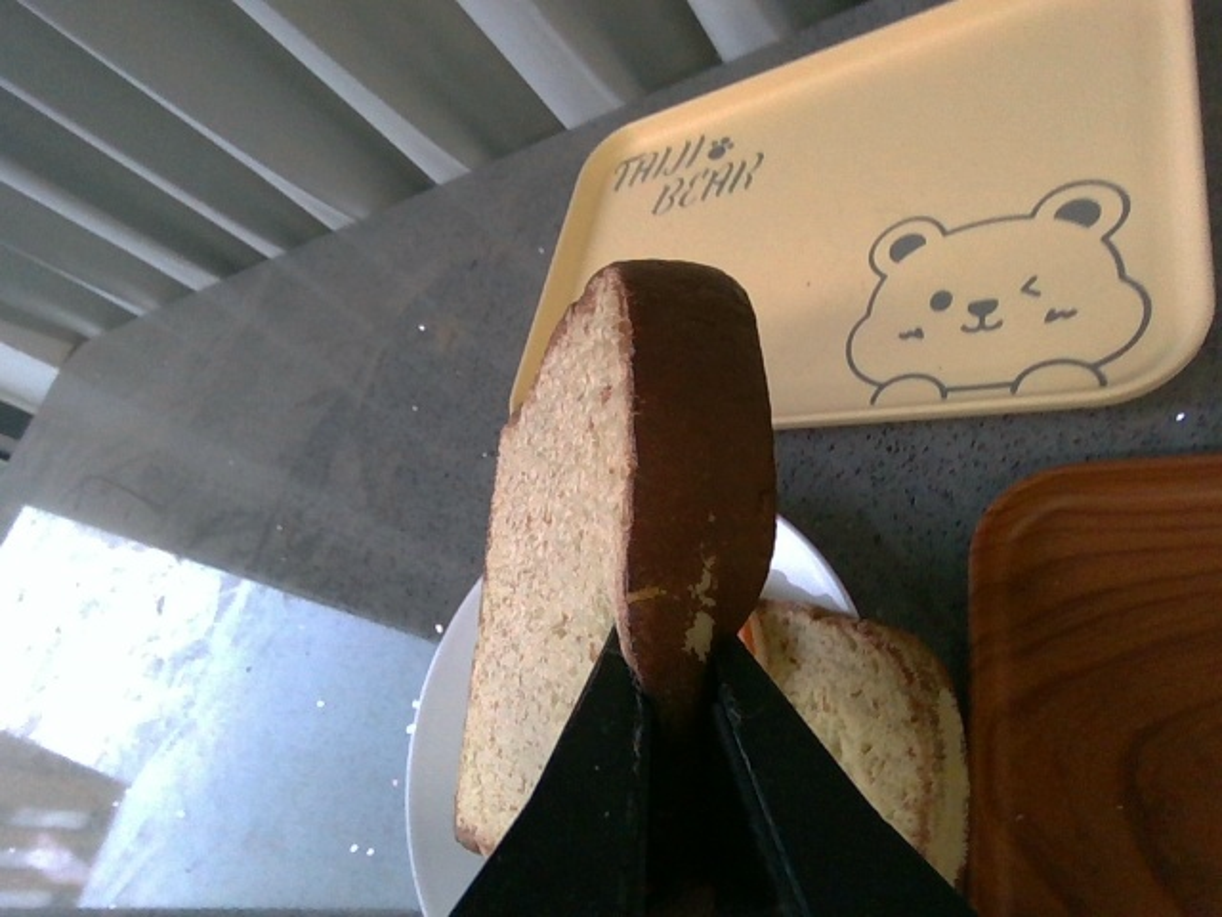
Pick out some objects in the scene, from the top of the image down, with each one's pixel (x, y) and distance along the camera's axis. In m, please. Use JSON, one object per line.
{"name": "yellow bear tray", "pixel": [961, 207], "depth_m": 0.313}
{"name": "brown wooden tray", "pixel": [1096, 589], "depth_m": 0.224}
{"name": "white plate", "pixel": [442, 870], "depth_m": 0.285}

